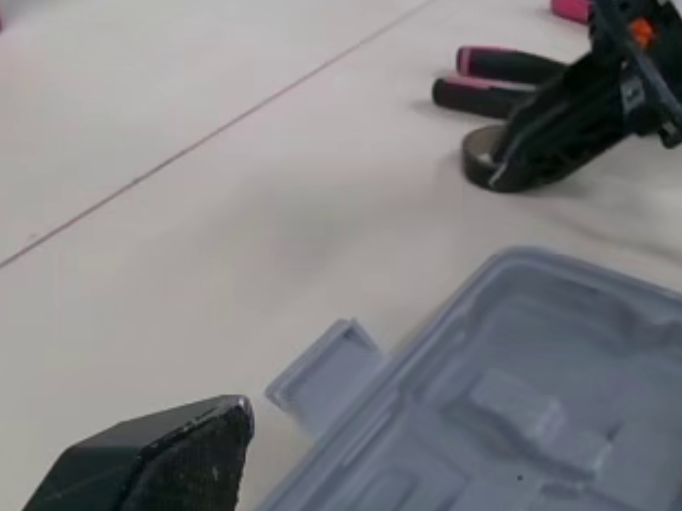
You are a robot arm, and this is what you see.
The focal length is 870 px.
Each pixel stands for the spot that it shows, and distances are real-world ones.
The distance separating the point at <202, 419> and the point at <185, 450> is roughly 0.8 cm.
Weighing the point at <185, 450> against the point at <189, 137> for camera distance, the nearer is the point at <185, 450>.
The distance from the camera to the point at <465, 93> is 44.7 cm.
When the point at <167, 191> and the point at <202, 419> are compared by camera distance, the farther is the point at <167, 191>.
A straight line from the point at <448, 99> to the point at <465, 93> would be 1.0 cm long.
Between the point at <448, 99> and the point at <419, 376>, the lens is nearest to the point at <419, 376>.
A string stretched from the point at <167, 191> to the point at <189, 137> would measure 5.0 cm.
